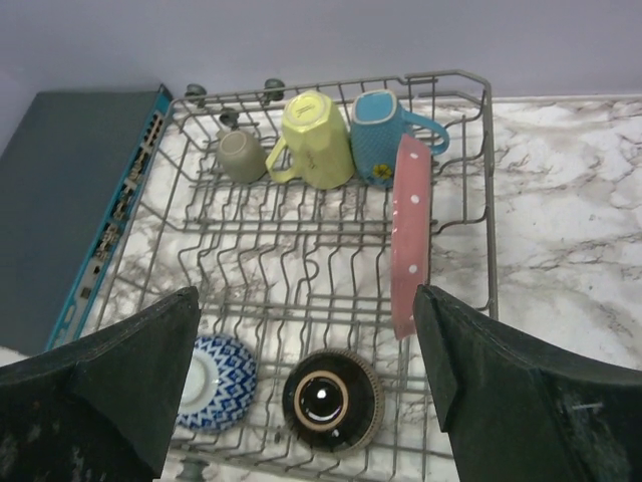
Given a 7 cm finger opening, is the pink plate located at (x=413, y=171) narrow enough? Yes.
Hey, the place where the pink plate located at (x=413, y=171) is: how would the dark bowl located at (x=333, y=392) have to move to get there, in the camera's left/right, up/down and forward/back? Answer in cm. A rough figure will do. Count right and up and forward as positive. (+6, +20, -6)
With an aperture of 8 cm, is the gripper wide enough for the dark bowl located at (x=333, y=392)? No.
